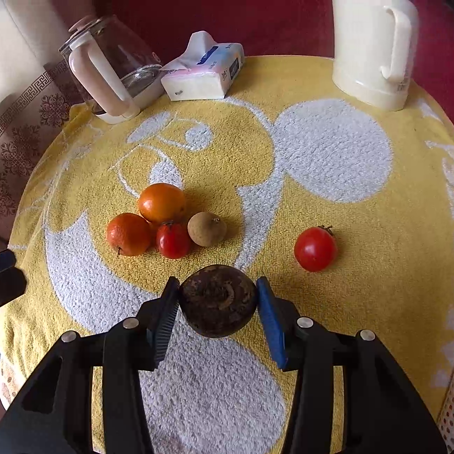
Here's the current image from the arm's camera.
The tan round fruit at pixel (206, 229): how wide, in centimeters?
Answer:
3.0
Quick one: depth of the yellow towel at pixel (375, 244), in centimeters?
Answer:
13.5
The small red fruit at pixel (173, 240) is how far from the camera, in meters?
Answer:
0.160
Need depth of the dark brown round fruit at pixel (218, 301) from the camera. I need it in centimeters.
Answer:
10.6
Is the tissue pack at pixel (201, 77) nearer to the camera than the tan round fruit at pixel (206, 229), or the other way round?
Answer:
tan round fruit
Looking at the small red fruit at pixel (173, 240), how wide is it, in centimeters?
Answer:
2.7
